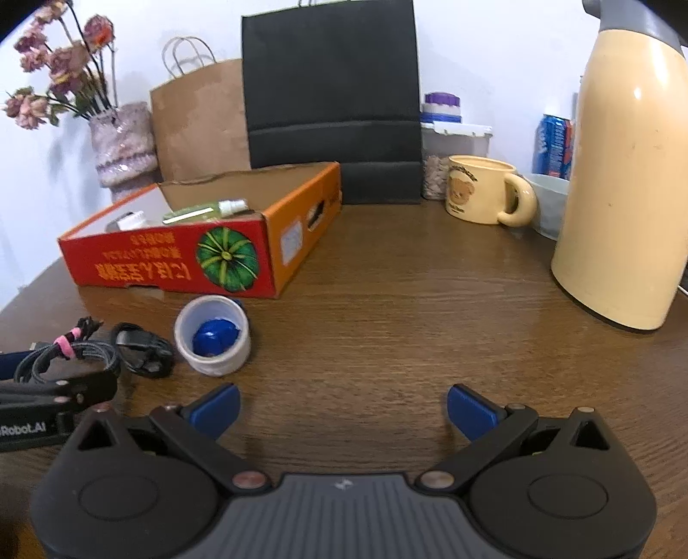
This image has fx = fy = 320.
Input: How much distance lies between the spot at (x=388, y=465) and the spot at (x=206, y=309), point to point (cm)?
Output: Approximately 13.9 cm.
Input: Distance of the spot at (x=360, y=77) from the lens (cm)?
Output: Approximately 35.3 cm.
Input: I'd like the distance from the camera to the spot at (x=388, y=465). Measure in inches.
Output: Approximately 5.4 in.
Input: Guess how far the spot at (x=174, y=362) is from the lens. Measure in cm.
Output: Approximately 20.0 cm.
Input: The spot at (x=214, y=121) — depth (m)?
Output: Approximately 0.434 m.
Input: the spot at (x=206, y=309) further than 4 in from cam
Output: Yes.
